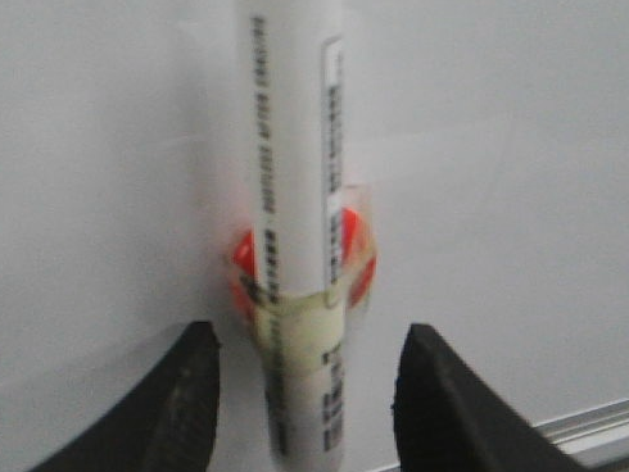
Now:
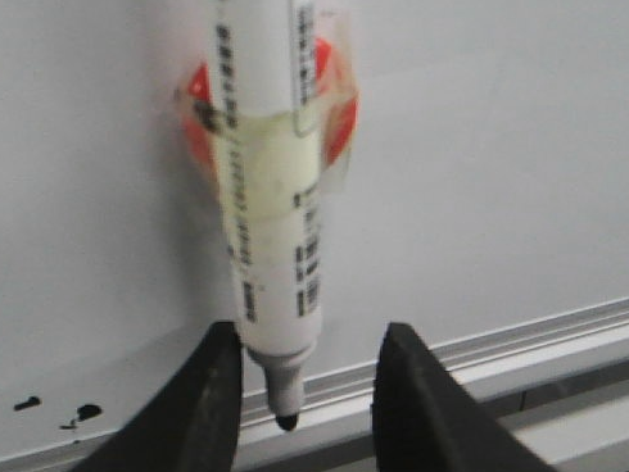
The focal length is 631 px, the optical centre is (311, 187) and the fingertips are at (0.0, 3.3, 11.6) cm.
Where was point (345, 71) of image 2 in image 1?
[367, 237]
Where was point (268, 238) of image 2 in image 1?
[300, 390]
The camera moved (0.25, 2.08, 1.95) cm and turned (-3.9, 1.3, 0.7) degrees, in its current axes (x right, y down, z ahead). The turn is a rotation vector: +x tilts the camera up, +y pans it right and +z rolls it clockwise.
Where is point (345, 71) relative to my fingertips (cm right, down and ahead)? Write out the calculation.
Match in image 1: (367, 237)
Lens distortion: small
With the camera's turn undone = (367, 237) rotated by (3.9, -1.3, -0.7) degrees = (353, 193)
Parallax in y = 193 - 71 = 122 px
Pixels from centre = 193 - 187 = 6 px
Depth = (focal length * move down - pixels from centre * move ahead) / parallax = (631 * 2.08 - 6 * 1.95) / 122 = (1312.48 - 11.7) / 122 = 1300.78 / 122 = 10.7 cm
Right of the camera = (x - centre x) * depth / focal length = (345 - 311) * 10.7 / 631 = 0.6 cm
Down from the camera = (y - centre y) * depth / focal length = (71 - 187) * 10.7 / 631 = -2.0 cm
Offset = (right, down, depth) - fingertips = (0.6, -2.0, 10.7) - (0.0, 3.3, 11.6) = (0.6, -5.3, -0.9) cm
Between the fingers? no
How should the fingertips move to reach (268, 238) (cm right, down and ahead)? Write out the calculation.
Match in image 1: (300, 390)
Lens distortion: small
With the camera's turn undone = (300, 390) rotated by (3.9, -1.3, -0.7) degrees = (288, 344)
Parallax in y = 344 - 238 = 106 px
Pixels from centre = 344 - 187 = 157 px
Depth = (focal length * move down - pixels from centre * move ahead) / parallax = (631 * 2.08 - 157 * 1.95) / 106 = (1312.48 - 306.15) / 106 = 1006.33 / 106 = 9.5 cm
Right of the camera = (x - centre x) * depth / focal length = (268 - 311) * 9.5 / 631 = -0.6 cm
Down from the camera = (y - centre y) * depth / focal length = (238 - 187) * 9.5 / 631 = 0.8 cm
Offset = (right, down, depth) - fingertips = (-0.6, 0.8, 9.5) - (0.0, 3.3, 11.6) = (-0.6, -2.5, -2.1) cm
Between the fingers? no
